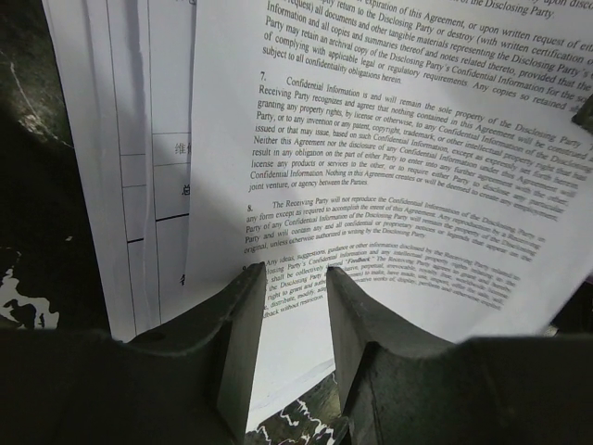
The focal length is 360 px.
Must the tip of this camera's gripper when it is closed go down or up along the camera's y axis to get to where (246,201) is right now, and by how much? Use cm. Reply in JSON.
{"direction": "up", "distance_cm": 2.8}

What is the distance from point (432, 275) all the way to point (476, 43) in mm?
130

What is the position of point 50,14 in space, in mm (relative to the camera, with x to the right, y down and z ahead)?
(-57, -49, 82)

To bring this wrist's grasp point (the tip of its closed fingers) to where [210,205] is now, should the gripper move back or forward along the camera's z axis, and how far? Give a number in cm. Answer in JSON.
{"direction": "back", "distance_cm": 2.4}

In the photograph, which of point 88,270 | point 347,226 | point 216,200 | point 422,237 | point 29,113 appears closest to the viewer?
point 29,113

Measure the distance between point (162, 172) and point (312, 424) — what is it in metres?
0.193

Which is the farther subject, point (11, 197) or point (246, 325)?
point (246, 325)

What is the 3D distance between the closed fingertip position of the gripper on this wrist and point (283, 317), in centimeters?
3.3

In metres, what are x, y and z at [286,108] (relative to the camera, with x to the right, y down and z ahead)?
(-0.004, -0.042, 0.131)

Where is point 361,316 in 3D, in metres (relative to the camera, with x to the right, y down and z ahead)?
(0.016, 0.022, 0.090)

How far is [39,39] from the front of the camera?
0.270 feet

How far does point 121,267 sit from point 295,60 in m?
0.090

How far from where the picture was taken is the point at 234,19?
0.356ft

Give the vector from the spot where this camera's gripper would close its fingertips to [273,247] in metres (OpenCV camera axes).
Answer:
(-0.008, -0.010, 0.002)

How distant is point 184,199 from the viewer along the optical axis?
0.119 metres

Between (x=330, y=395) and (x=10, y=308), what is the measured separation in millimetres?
191

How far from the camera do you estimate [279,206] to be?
145 mm

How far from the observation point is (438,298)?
0.742 ft

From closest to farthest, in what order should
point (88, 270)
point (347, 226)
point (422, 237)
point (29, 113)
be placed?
point (29, 113)
point (88, 270)
point (347, 226)
point (422, 237)

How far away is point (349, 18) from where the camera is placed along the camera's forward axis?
129mm

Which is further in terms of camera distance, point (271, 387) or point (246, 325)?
point (271, 387)

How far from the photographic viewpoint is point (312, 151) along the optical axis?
0.146 metres

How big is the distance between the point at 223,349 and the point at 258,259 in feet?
0.230

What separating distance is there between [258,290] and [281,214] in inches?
1.28

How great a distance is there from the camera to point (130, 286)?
11.6 centimetres

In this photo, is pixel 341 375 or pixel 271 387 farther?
pixel 271 387

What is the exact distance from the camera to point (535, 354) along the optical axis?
0.033m
